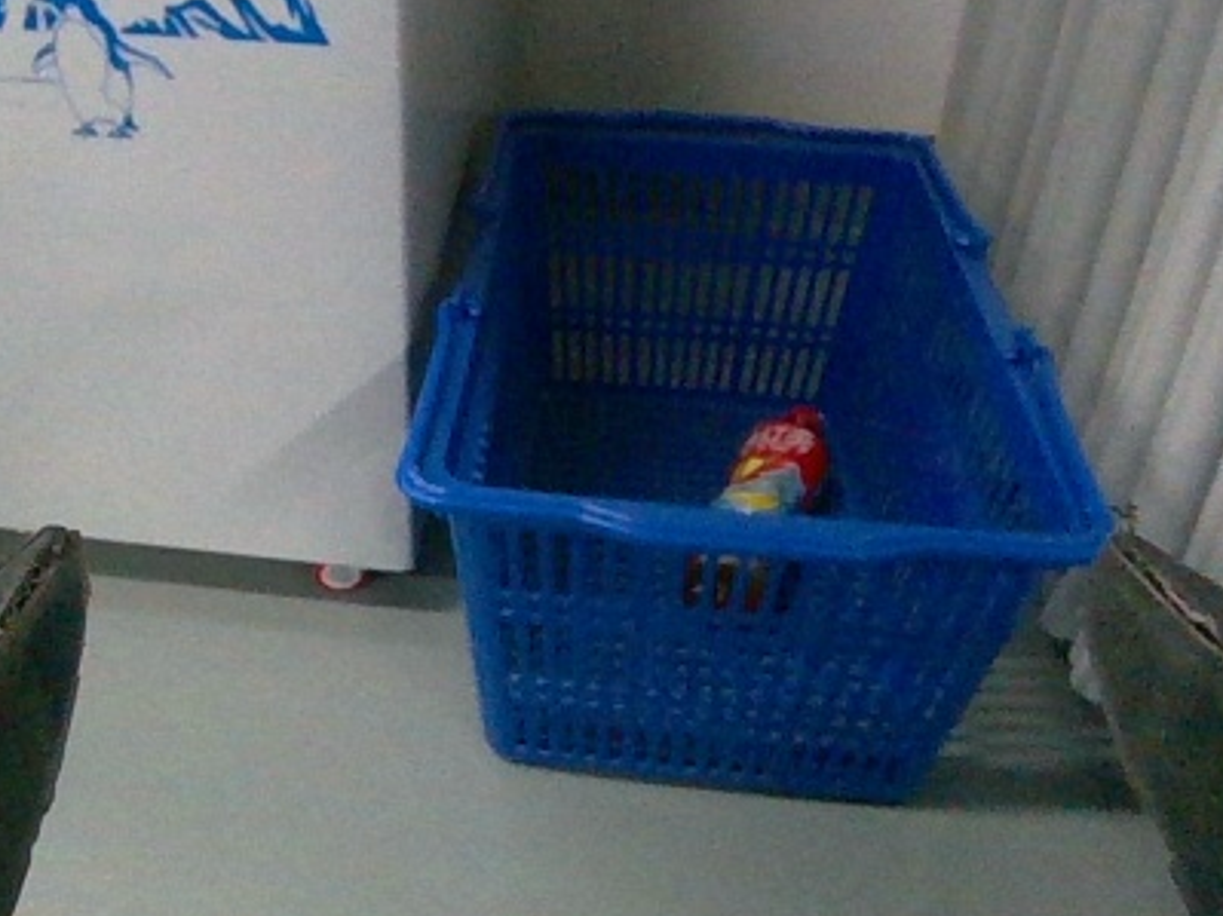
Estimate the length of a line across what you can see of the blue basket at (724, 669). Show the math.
Actual span ≈ 33.4 cm
Edges: (416, 422), (1099, 492)
Span in pixels = √((1099 - 416)² + (492 - 422)²) = 687 px
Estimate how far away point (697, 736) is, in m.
0.72
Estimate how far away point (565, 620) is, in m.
0.67
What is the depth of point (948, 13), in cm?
91.0
